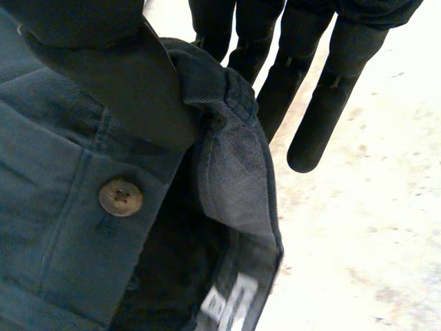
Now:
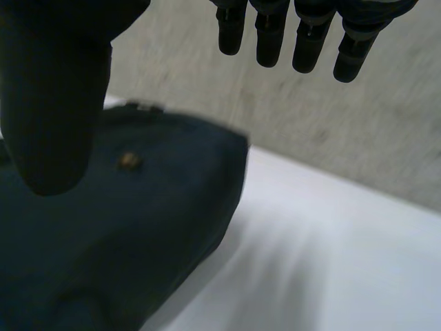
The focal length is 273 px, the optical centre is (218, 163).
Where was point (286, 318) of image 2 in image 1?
out of view
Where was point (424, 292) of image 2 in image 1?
out of view
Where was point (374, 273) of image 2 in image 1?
out of view
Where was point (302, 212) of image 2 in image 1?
out of view
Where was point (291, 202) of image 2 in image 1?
out of view
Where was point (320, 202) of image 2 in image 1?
out of view
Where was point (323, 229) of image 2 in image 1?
out of view
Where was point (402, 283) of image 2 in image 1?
out of view
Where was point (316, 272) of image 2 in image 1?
out of view
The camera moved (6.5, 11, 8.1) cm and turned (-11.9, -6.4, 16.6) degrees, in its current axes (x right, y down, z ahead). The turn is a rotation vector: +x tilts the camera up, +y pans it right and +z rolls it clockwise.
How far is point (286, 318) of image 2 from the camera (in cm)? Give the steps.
Match in image 1: out of view, so can't triangulate
Depth ≈ 21.7 cm
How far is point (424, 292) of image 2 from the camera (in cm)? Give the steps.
Match in image 1: out of view, so can't triangulate
Depth ≈ 28.3 cm
